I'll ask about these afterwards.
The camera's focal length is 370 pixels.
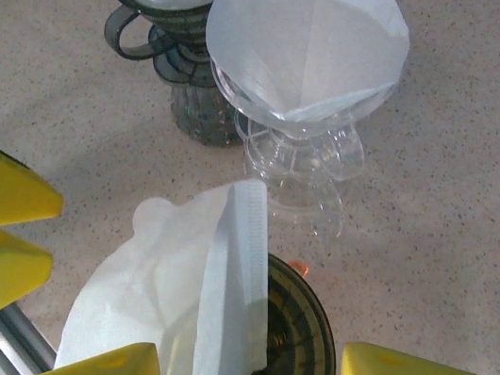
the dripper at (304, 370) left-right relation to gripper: Right
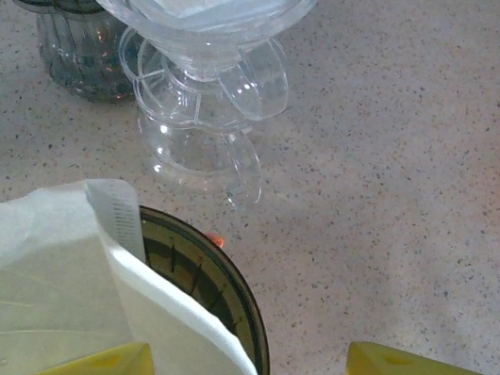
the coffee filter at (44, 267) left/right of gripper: Left
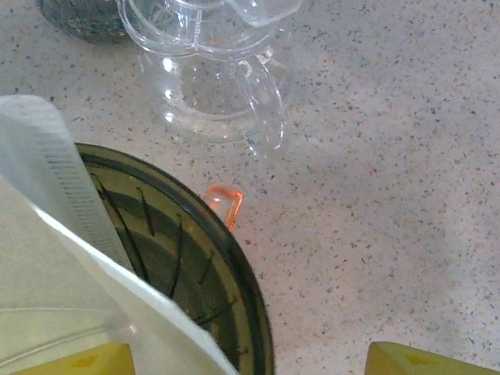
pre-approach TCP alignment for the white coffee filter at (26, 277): Left 6.8 cm, up 0.8 cm
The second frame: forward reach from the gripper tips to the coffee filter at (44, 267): 3.4 cm
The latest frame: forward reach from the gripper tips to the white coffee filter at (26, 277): 2.5 cm
